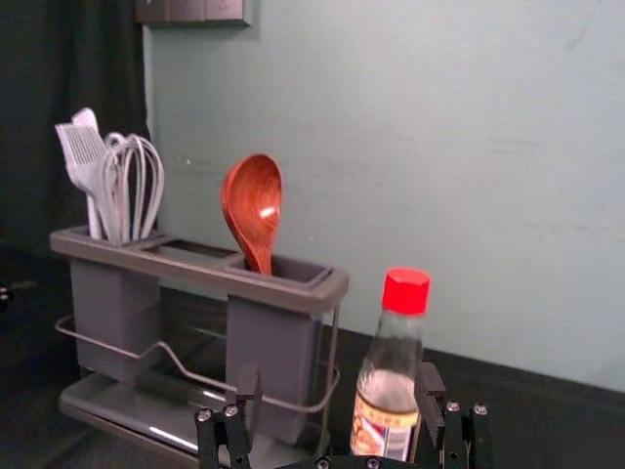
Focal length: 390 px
The red cap: how wide? Use centimetres. A rough figure will do. Spell it out.
three centimetres
